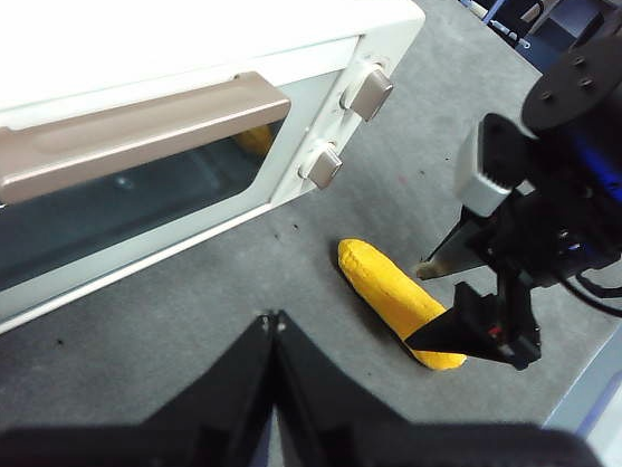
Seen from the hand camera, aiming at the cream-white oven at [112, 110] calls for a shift up.
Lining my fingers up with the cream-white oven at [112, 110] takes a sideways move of 6.3 cm to the left.
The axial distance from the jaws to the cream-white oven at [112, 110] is 9.4 cm.
